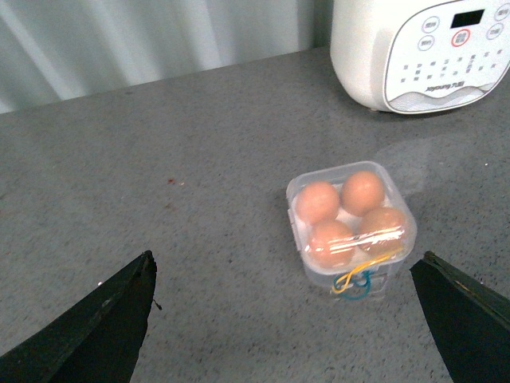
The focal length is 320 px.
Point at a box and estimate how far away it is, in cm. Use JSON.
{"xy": [370, 269], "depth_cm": 26.9}
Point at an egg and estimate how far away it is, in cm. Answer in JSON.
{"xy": [362, 195], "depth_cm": 29.5}
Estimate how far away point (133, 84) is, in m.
0.626
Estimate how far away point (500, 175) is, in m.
0.354
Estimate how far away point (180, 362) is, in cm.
27.1
